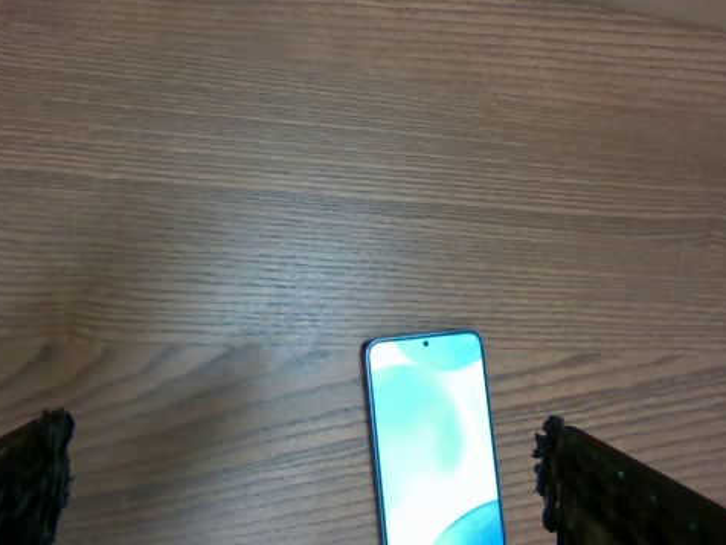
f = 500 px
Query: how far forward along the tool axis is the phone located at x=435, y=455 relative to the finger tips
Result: About 0.139 m.
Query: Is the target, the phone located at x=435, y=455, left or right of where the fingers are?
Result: Right.
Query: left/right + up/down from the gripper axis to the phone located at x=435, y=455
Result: 0.073 m right; 0.149 m down.
